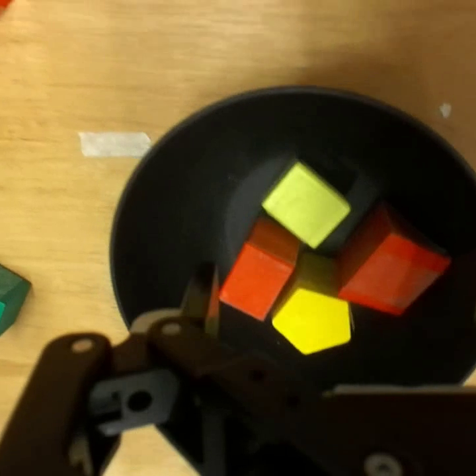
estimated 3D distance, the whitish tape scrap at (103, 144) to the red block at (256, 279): 114 millimeters.
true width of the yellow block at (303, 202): 34 millimeters.
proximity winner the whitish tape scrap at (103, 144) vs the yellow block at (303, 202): The yellow block.
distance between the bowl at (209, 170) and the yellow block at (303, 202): 51 millimeters.
